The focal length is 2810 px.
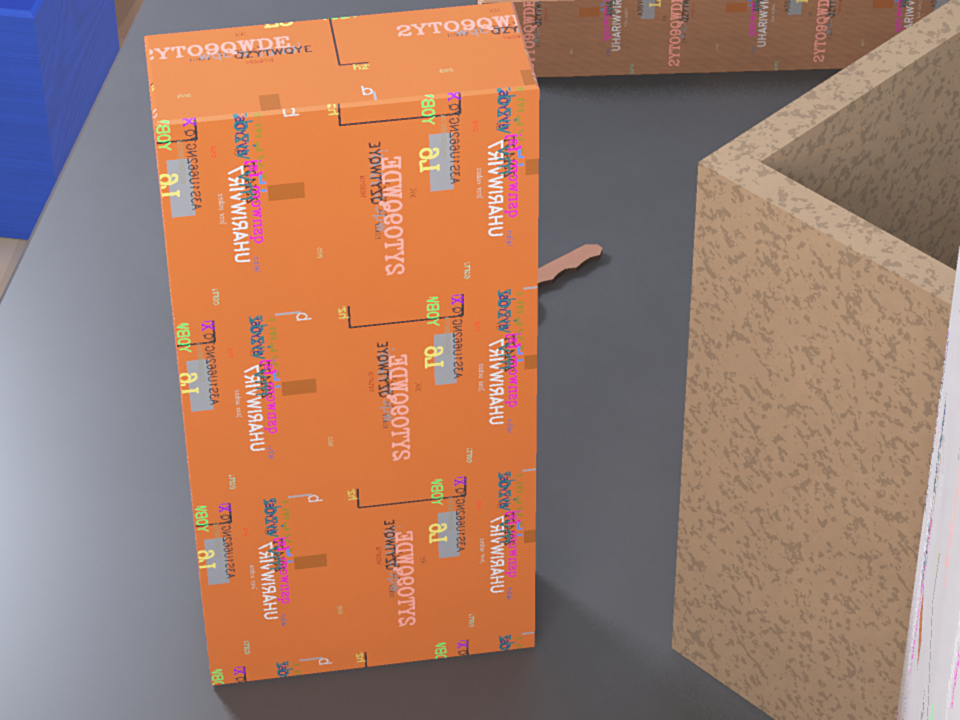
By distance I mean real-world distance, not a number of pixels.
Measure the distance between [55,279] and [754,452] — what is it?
0.29m

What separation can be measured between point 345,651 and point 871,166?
19.8 cm

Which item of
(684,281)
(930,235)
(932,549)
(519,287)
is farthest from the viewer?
(684,281)

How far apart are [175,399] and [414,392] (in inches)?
6.66

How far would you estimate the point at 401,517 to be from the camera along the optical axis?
74.8 centimetres

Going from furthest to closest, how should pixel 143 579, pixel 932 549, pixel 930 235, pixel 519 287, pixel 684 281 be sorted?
pixel 684 281 → pixel 143 579 → pixel 930 235 → pixel 519 287 → pixel 932 549

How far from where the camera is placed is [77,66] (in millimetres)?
2269

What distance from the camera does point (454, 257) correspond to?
69.3 centimetres

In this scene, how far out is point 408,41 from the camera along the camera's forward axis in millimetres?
678

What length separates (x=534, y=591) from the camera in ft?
2.54

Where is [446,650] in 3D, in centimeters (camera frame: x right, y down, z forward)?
(-0.9, 8.1, 78.5)

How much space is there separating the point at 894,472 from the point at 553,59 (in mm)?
348

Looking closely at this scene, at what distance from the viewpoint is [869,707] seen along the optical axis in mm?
734

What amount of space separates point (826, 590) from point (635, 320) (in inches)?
7.58

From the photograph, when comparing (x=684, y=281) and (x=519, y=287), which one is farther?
(x=684, y=281)

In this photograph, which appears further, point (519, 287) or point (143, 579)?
point (143, 579)

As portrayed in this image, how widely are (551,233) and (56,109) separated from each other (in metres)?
1.35

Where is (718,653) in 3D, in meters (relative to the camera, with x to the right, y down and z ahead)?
(0.066, 0.081, 0.774)

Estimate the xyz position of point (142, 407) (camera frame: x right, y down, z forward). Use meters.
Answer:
(-0.104, 0.015, 0.868)

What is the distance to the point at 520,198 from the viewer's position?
0.69 m

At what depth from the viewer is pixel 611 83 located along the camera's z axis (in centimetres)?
99.6

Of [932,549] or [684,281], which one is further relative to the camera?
[684,281]

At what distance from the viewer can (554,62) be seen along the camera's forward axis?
99.4cm
